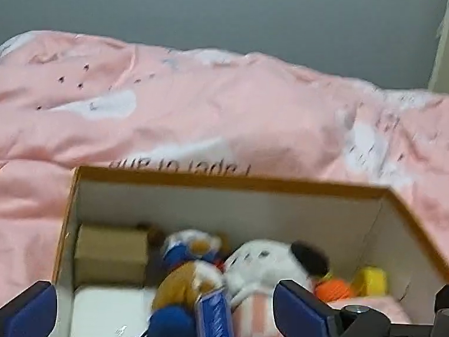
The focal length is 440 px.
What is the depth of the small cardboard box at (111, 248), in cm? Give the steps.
True size ≈ 4.8 cm
Edge pixels: (111, 226), (111, 284)
Size in pixels = 284 − 226 = 58 px
Depth = focal length × true size / size in pixels = 440 × 4.8 / 58 = 36.4 cm
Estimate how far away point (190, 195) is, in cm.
37.5
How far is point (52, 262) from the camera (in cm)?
38.2
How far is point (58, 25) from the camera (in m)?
1.929
